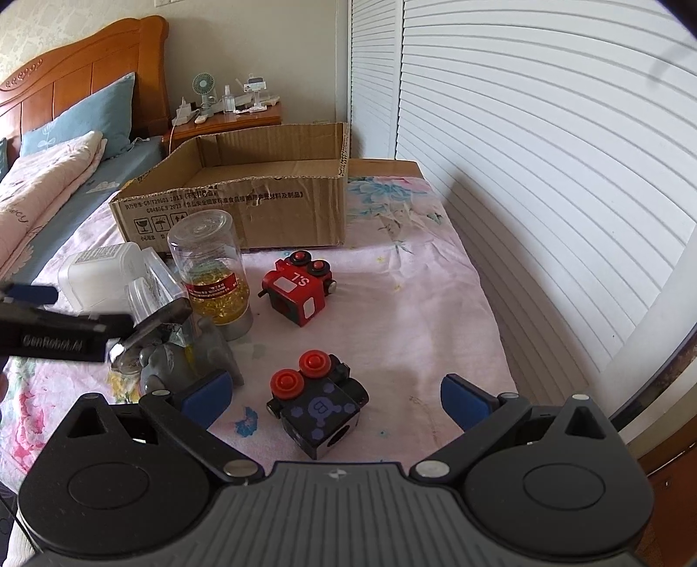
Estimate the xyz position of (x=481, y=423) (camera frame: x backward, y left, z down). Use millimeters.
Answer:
(-72, -36, 32)

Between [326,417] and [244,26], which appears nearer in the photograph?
[326,417]

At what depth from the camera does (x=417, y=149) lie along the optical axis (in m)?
0.689

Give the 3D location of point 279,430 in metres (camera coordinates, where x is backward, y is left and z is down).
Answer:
(-0.189, 0.037, 0.082)

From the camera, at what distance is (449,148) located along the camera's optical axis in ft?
1.788

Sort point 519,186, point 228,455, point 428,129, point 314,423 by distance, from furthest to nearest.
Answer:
1. point 428,129
2. point 519,186
3. point 314,423
4. point 228,455

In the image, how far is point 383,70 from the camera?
82.8cm

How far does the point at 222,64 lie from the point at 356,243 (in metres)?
1.431

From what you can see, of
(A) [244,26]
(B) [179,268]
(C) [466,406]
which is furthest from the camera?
(A) [244,26]

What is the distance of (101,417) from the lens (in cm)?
6.4

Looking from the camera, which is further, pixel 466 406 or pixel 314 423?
pixel 314 423

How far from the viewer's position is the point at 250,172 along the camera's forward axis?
1.516ft

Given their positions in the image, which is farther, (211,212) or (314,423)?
(211,212)

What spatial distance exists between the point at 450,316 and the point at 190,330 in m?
0.195

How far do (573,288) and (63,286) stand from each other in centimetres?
54.0

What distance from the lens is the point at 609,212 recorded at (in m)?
0.236

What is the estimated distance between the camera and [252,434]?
0.186 m

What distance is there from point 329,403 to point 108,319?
5.91 inches

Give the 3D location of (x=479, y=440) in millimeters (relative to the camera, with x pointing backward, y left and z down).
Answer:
(-65, -32, 33)

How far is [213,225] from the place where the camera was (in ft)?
0.638

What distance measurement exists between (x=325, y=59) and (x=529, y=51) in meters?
1.312

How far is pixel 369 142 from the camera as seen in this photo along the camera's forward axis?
1169mm

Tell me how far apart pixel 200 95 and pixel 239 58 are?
27.9cm
